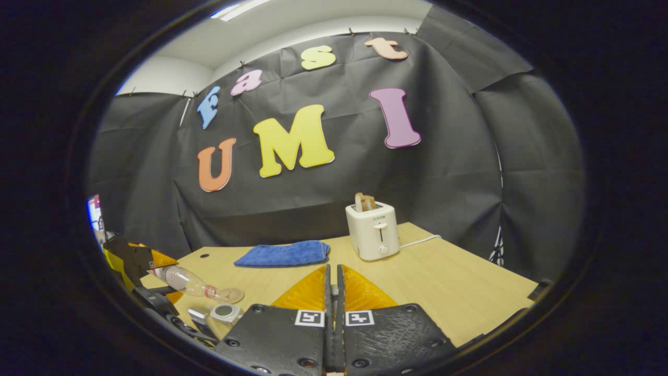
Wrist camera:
From where this photo was taken, how far away is point (416,187)? Reply in plain English.

68.0 cm or so.

Estimate how far from the lens the blue cloth at (284,254) is. Reply in plain English.

Depth: 62.2 cm.

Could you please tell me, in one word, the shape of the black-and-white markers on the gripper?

Square

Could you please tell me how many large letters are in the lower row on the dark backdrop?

There are three large letters in the lower row.

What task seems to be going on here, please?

A gripper seems to be set up for a tabletop handling task, possibly involving the bread in the toaster.

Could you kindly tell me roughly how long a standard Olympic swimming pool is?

About 50 metres

Distance from point (381,198) to the blue cloth at (284,254)? Reply in plain English.

About 47.6 cm, straight-line.

Distance of point (199,246) from the lens? Reply in plain English.

I'd estimate 94.9 cm.

